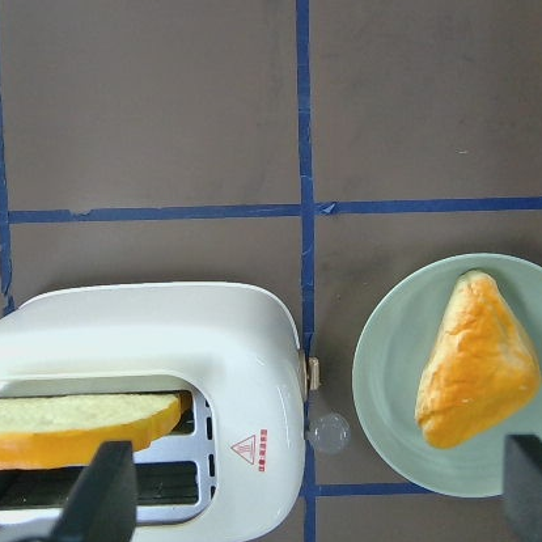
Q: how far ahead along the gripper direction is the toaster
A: Approx. 6.9 in.
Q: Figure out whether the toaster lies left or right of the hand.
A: Left.
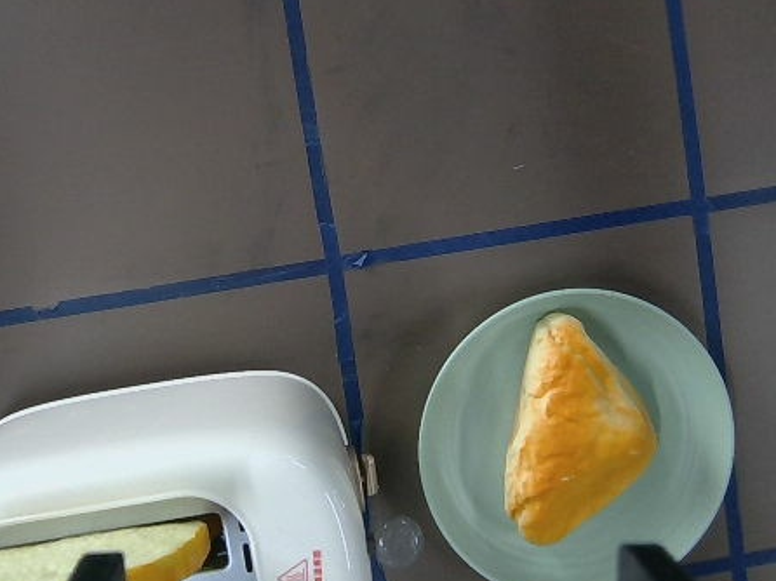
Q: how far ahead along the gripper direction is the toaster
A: Approx. 7.8 in.
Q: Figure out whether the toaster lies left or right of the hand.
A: Left.
